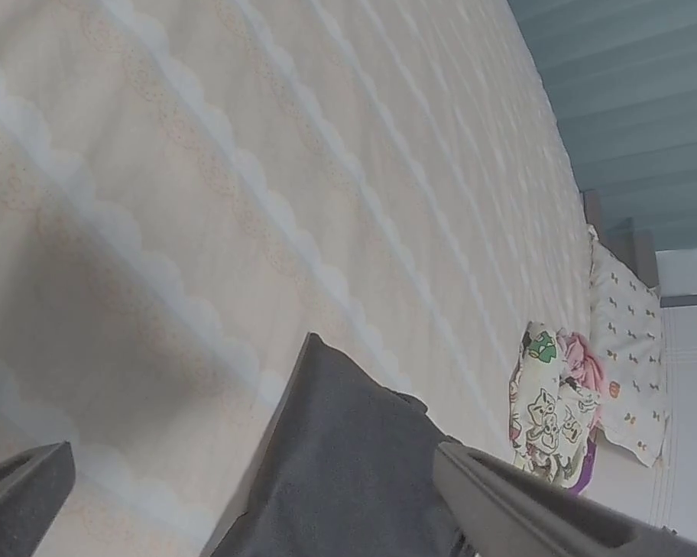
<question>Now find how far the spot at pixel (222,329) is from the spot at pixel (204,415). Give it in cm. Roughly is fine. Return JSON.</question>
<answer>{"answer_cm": 4}</answer>
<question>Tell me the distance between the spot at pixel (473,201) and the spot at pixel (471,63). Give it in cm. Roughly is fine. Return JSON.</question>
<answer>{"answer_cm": 24}</answer>
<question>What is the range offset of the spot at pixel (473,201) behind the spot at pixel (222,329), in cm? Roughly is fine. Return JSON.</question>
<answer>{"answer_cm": 27}</answer>
